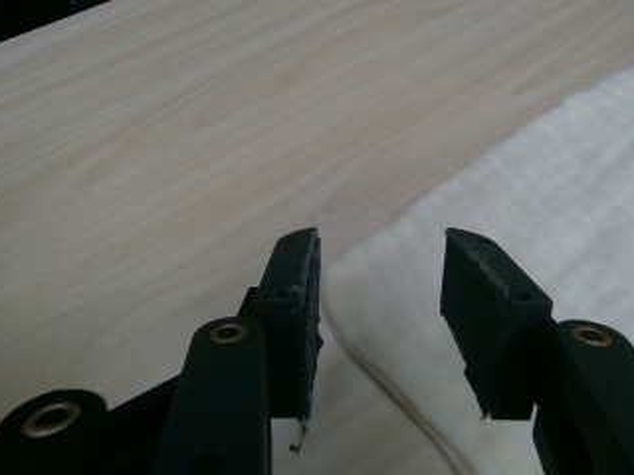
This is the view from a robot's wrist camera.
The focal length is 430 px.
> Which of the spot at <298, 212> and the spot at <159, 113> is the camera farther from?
the spot at <159, 113>
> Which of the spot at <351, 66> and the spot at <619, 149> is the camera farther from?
the spot at <351, 66>
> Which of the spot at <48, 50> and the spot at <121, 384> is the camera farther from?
the spot at <48, 50>
